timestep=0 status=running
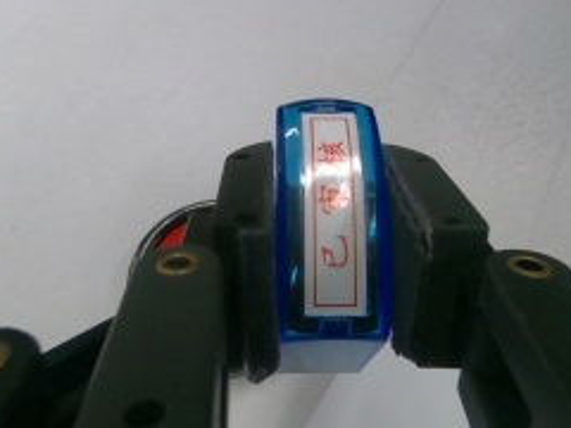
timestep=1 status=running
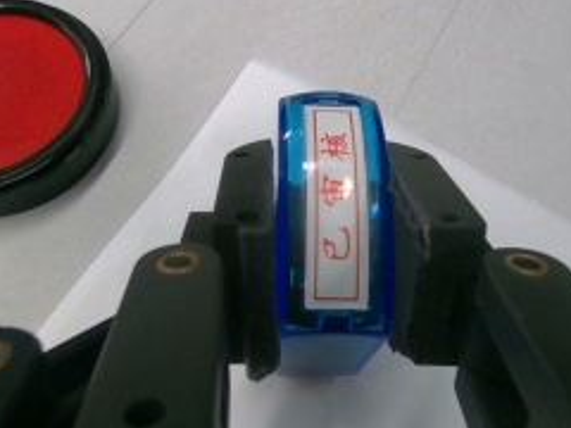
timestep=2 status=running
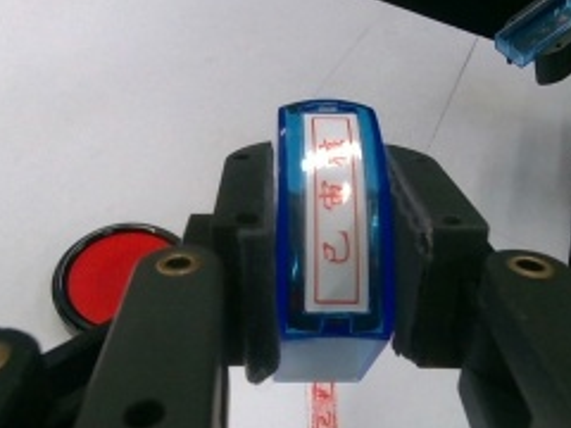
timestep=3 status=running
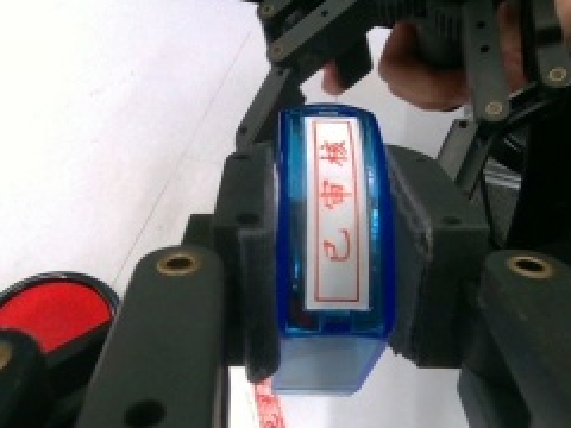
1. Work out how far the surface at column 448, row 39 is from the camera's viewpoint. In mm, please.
213 mm
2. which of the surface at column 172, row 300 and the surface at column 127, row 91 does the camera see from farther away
the surface at column 127, row 91
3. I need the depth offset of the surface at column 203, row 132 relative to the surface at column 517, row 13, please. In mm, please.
176 mm
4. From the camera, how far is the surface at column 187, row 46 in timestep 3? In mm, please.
451 mm
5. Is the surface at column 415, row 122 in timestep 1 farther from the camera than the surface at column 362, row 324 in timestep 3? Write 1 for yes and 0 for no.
1
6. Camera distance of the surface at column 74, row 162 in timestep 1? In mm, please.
142 mm
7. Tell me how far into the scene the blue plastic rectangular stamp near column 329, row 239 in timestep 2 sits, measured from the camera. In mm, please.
82 mm
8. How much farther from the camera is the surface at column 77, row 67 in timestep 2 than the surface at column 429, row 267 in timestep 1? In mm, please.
285 mm
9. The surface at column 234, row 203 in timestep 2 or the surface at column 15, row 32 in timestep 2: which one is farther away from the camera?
the surface at column 15, row 32 in timestep 2
